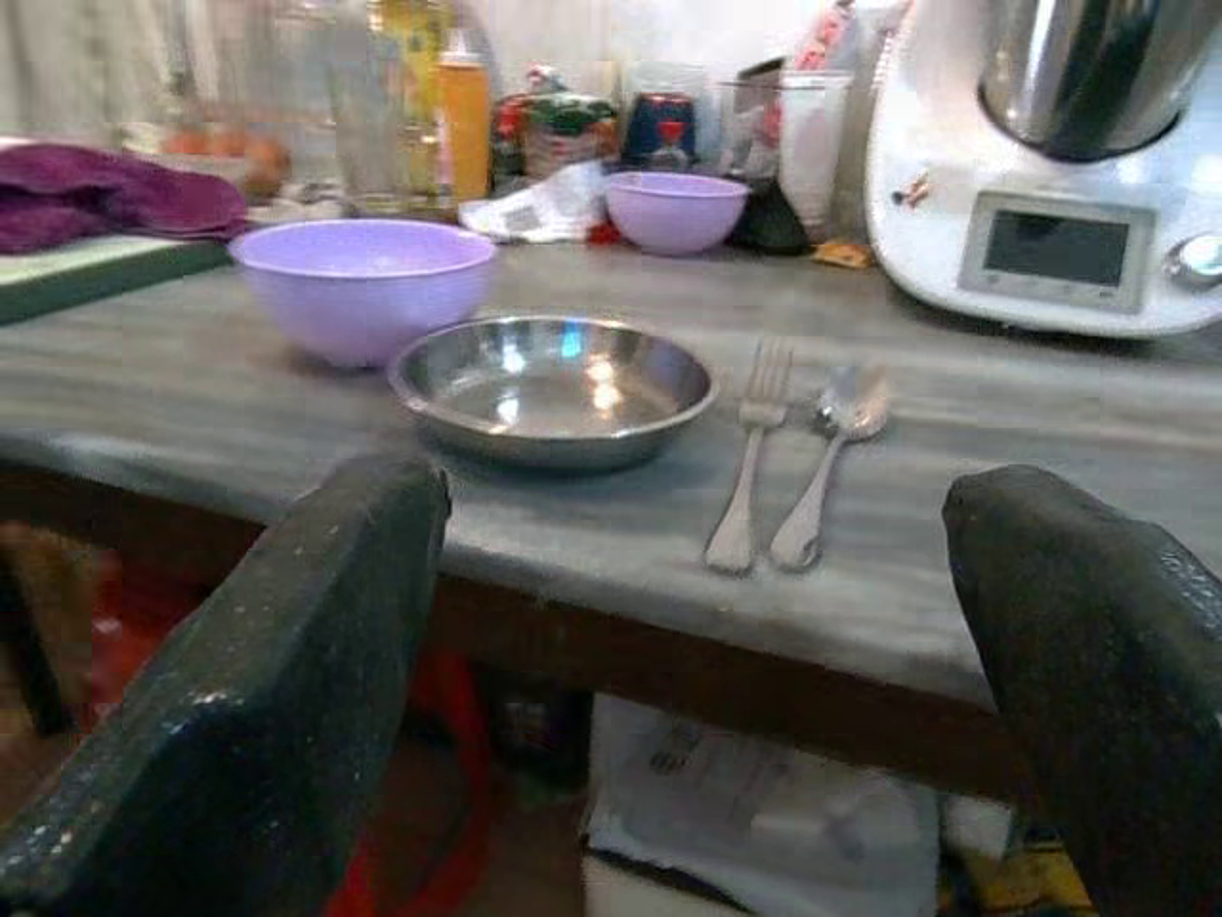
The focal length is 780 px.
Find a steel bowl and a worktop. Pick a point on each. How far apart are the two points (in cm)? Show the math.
Steel bowl: at (552, 390), depth: about 40.7 cm
Worktop: at (230, 413), depth: about 38.5 cm
Difference in the image plane: about 16.0 cm
Depth difference = 40.7 - 38.5 = 2.2 cm
Distance = sqrt(difference in the image plane^2 + depth difference^2) = sqrt(16.0^2 + 2.2^2) = 16.2 cm
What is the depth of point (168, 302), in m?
0.534
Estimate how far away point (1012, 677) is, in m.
0.087
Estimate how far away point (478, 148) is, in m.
0.775
